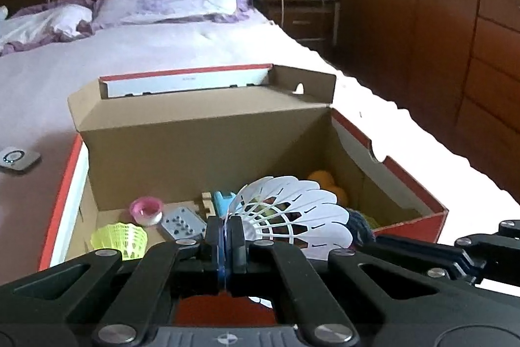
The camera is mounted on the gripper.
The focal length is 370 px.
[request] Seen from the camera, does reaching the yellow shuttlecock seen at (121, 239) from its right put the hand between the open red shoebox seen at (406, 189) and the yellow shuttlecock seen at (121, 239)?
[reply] yes
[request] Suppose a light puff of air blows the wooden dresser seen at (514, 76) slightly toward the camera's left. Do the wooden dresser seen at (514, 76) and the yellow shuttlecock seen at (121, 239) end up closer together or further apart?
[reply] closer together
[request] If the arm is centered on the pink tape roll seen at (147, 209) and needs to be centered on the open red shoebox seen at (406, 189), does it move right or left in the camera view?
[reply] right
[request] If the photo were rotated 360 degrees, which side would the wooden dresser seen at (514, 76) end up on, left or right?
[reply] right
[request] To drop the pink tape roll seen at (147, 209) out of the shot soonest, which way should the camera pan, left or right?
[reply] right
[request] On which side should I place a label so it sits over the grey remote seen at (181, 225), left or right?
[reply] left
